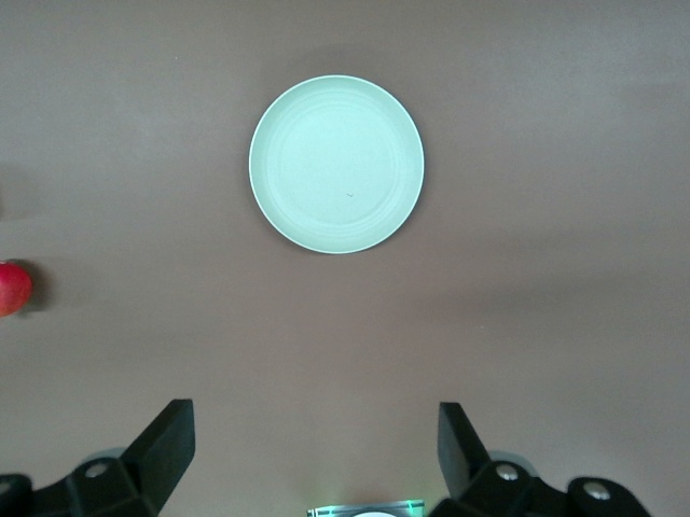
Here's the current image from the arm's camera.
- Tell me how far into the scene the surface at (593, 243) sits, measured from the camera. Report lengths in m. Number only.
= 0.587
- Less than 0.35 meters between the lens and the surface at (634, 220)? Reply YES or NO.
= NO
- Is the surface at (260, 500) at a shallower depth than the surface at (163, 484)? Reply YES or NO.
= NO
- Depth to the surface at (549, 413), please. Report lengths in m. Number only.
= 0.649
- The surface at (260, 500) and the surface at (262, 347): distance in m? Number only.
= 0.276
